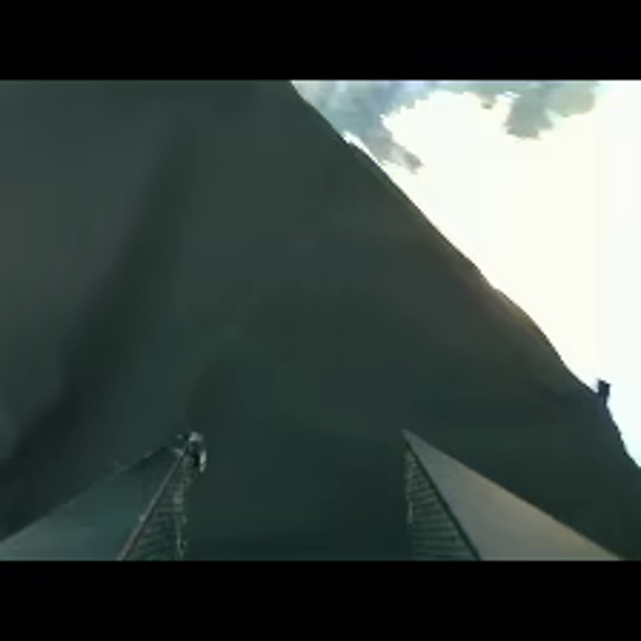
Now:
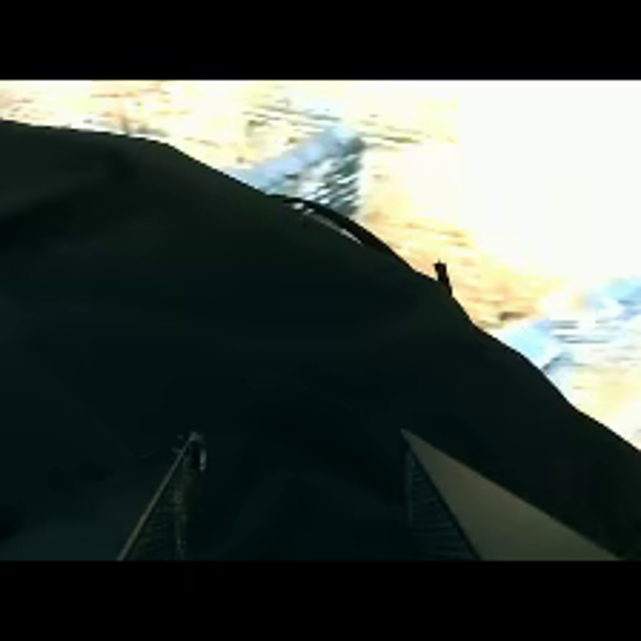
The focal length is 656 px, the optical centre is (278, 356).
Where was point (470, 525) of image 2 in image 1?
on the gripper
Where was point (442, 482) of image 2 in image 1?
on the gripper
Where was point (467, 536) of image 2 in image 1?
on the gripper
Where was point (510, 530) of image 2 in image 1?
on the gripper
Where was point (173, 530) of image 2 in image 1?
on the gripper
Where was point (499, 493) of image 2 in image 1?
on the gripper
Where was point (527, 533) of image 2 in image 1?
on the gripper
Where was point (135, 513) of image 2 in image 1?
on the gripper
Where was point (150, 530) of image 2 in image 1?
on the gripper
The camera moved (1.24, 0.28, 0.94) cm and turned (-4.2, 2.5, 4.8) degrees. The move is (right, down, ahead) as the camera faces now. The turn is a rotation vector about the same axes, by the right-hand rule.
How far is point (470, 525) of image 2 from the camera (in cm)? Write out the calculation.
Same point in image 1: it moves with the camera, so can't triangulate
Estimated depth: about 12.0 cm
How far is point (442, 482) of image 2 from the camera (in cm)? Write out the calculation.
Same point in image 1: it moves with the camera, so can't triangulate
Estimated depth: about 13.5 cm
